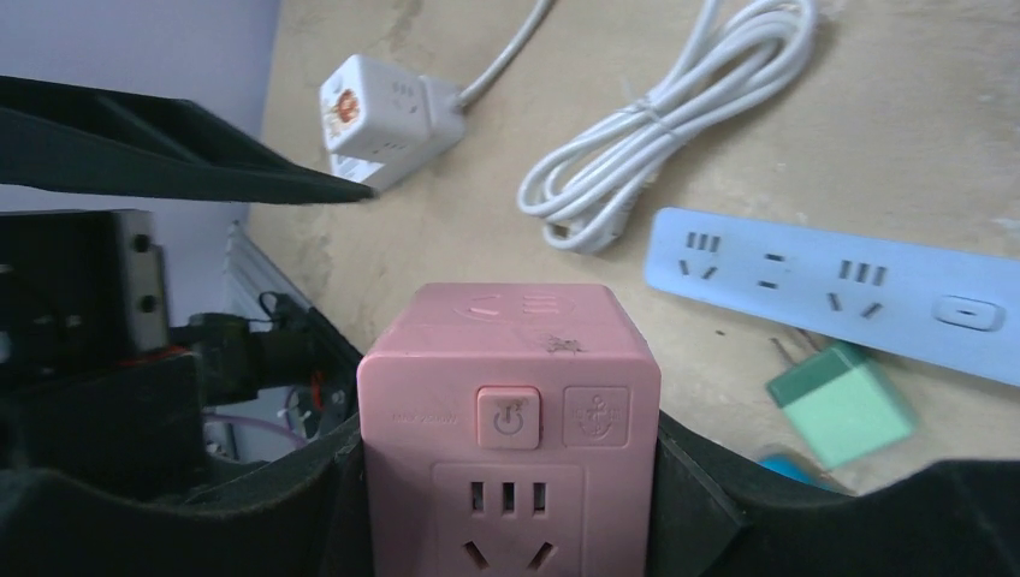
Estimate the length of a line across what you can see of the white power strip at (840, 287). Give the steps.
Actual size ≈ 4.3 cm
Edges: (828, 335), (854, 236)
Size in the image = √((854 − 828)² + (335 − 236)²) = 102 px
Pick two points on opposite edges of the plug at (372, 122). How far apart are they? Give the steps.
Actual size ≈ 10.0 cm
Edges: (321, 106), (449, 147)
Size in the image = √((449 − 321)² + (147 − 106)²) = 134 px
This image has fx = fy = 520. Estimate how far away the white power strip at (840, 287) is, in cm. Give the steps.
Distance from the camera = focal length × actual size ÷ size in the image = 520 × 4.3 ÷ 102 = 21.9 cm
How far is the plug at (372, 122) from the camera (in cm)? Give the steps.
Distance from the camera = focal length × actual size ÷ size in the image = 520 × 10.0 ÷ 134 = 38.8 cm
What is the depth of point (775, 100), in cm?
25.9
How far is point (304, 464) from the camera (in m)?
0.08
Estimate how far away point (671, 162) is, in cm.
29.8
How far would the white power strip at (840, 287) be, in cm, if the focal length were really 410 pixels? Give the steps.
Distance from the camera = focal length × actual size ÷ size in the image = 410 × 4.3 ÷ 102 = 17.3 cm
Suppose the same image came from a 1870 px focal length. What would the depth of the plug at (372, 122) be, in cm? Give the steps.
Distance from the camera = focal length × actual size ÷ size in the image = 1870 × 10.0 ÷ 134 = 139.6 cm
